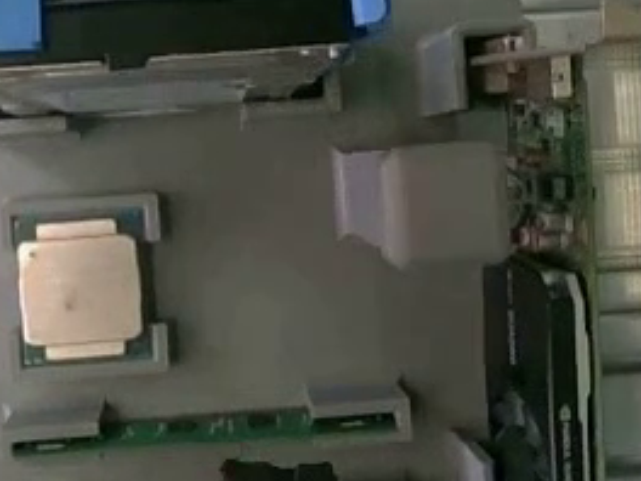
* **nearer item, the upright black card vs the hard drive:** hard drive
* **distance from the processor chip seen at (81,292) to the hard drive seen at (129,13) (cm):** 15.8
* **the processor chip breadth (cm):** 4.4
* **the processor chip camera range (cm):** 34.3
